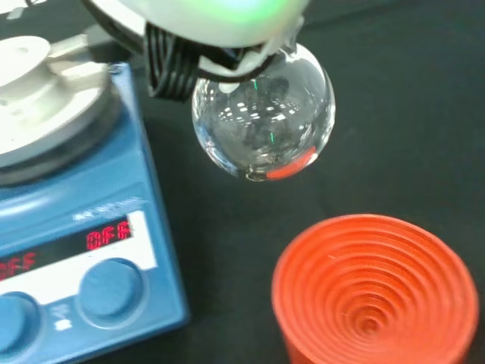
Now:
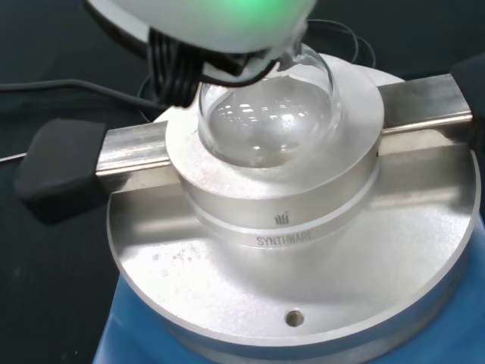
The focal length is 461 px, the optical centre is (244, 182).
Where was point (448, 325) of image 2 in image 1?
[110, 143]
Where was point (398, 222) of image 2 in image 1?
[70, 96]
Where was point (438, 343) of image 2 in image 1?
[104, 151]
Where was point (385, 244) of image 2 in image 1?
[62, 104]
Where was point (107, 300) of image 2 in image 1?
out of view
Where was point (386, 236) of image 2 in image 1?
[64, 102]
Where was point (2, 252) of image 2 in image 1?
out of view
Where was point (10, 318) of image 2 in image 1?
out of view
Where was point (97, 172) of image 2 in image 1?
out of view
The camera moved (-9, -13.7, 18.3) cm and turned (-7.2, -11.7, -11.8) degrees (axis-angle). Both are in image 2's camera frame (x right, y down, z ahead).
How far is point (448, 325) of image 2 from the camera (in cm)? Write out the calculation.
Match in image 1: (110, 143)
Lens distortion: small
With the camera's turn undone = (110, 143) rotated by (7.2, 11.7, 11.8) degrees = (222, 69)
Parallax in y = 69 − 325 = -256 px
Pixels from centre = 69 − 182 = -113 px
Depth = (focal length × move down − pixels from centre × move ahead) / parallax = (461 × (-13.7) − (-113) × 18.3) / (-256) = (-6315.7 − (-2067.9)) / (-256) = -4247.8 / (-256) = 16.6 cm
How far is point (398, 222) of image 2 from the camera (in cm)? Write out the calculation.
Match in image 1: (70, 96)
Lens distortion: small
With the camera's turn undone = (70, 96) rotated by (7.2, 11.7, 11.8) degrees = (193, 16)
Parallax in y = 16 − 222 = -206 px
Pixels from centre = 16 − 182 = -166 px
Depth = (focal length × move down − pixels from centre × move ahead) / parallax = (461 × (-13.7) − (-166) × 18.3) / (-206) = (-6315.7 − (-3037.8)) / (-206) = -3277.9 / (-206) = 15.9 cm
